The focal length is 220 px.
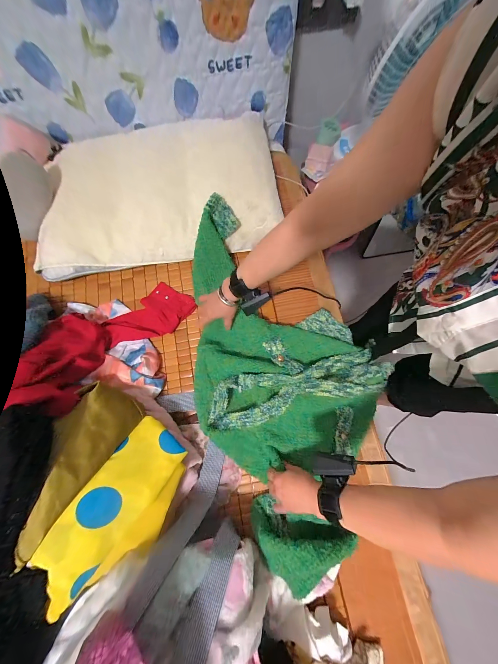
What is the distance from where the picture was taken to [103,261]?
0.607 meters

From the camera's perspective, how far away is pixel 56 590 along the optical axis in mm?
329

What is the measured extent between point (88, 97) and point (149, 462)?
0.915 m

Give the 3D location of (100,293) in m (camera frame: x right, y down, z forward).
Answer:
(-0.435, -0.113, 0.653)

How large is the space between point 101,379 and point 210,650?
1.634ft

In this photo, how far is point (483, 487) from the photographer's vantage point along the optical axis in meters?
0.221

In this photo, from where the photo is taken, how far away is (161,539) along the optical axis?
1.309 feet

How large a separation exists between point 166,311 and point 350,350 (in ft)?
1.624

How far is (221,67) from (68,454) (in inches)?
37.28

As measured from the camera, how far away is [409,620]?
1.466 feet

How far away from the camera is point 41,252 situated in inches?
23.48

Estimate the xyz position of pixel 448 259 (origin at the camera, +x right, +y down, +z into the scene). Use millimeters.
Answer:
(191, -70, 213)

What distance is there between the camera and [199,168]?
1.917 ft

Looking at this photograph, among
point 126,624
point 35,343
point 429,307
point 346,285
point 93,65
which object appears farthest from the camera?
point 346,285

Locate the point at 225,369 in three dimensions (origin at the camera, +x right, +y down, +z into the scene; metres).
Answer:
(-0.056, 0.090, 0.527)

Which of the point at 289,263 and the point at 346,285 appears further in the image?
the point at 346,285

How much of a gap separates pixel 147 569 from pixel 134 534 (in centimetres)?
5.2

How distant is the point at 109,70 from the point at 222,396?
2.750ft

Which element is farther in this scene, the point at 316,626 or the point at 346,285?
the point at 346,285

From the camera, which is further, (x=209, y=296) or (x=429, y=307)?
(x=209, y=296)

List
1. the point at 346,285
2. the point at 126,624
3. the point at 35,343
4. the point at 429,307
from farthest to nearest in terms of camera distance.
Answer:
the point at 346,285
the point at 35,343
the point at 126,624
the point at 429,307

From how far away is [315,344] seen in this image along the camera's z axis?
0.563m

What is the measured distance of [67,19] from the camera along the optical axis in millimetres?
467
